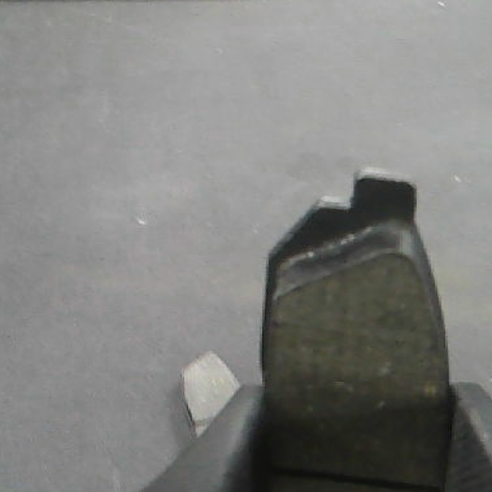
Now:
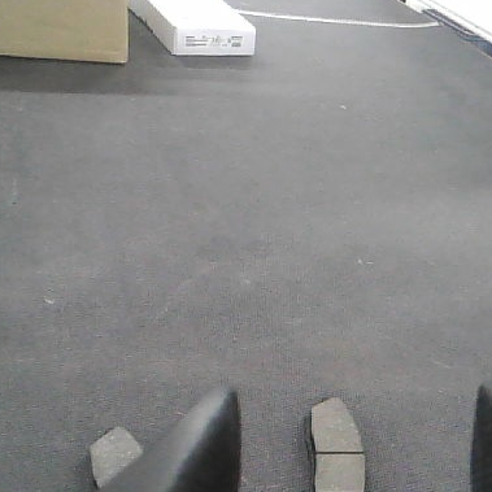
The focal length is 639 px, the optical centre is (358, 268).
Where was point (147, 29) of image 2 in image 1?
out of view
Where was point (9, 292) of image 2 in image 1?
[103, 212]
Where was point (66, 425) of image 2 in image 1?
[160, 348]
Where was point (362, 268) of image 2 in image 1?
[461, 186]
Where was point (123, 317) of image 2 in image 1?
[214, 239]
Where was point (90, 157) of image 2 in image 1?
[178, 70]
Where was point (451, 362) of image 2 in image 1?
out of view
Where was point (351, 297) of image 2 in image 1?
[447, 219]
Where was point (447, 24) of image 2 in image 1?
out of view
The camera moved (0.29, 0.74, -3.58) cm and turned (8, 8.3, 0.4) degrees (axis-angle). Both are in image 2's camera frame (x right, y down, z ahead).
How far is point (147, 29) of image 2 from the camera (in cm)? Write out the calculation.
Same point in image 1: out of view, so can't triangulate
Estimated depth ≈ 110.6 cm
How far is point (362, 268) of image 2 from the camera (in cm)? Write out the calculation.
Same point in image 1: (461, 186)
Lens distortion: small
Without the rotation = (461, 186) rotated by (-8, -8.3, -0.4) degrees = (367, 276)
Shift in y = 276 - 268 = 8 px, too small to triangulate
Estimated depth ≈ 62.6 cm
